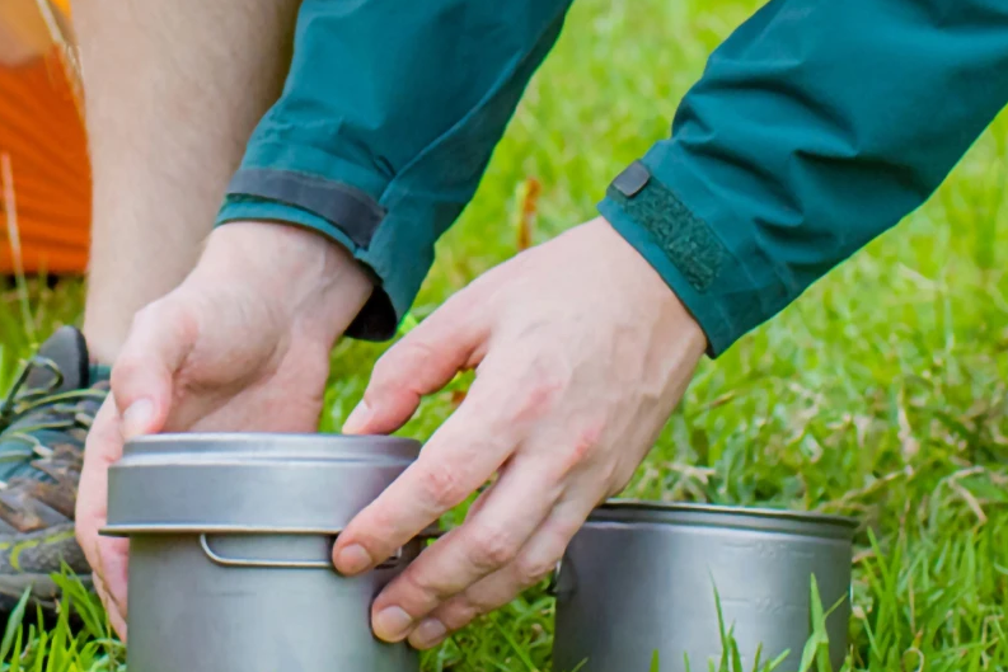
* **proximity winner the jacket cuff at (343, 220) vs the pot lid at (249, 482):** The pot lid.
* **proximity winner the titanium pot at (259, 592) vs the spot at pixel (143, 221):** The titanium pot at (259, 592).
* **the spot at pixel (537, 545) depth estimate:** 1021 mm.
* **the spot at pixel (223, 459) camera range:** 979 mm.
